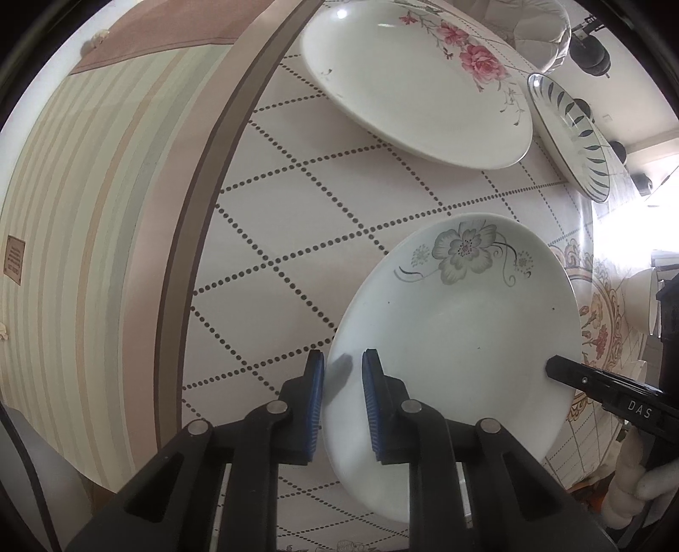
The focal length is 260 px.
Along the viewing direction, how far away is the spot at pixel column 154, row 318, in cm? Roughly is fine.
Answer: ~15 cm
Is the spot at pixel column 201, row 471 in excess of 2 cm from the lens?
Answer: yes
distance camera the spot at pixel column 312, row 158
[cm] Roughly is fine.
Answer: ~17 cm
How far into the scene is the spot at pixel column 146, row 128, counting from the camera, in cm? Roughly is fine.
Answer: ~14 cm
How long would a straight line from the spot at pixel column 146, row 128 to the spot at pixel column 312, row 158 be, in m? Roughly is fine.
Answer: ~0.16 m
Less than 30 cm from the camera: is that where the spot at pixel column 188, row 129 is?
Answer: yes
